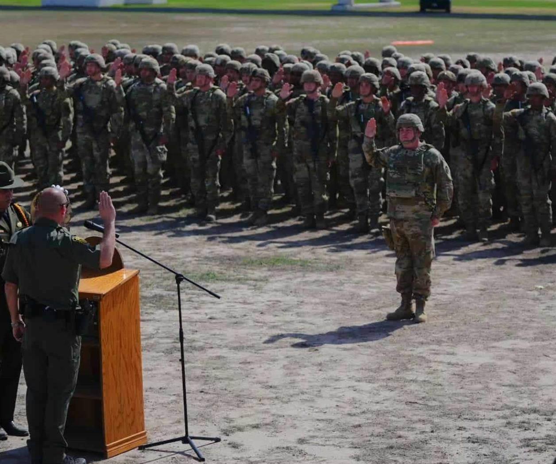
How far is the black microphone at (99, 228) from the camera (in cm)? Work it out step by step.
Opposite edges: (83, 221), (118, 238)
Actual size parallel to the image plane ≈ 22.8 cm
Apparent size = √((118 - 83)² + (238 - 221)²) = 39 px
Focal length ≈ 2150 px
Depth = focal length × actual size / apparent size = 2150 × 22.8 / 39 = 1256.9 cm
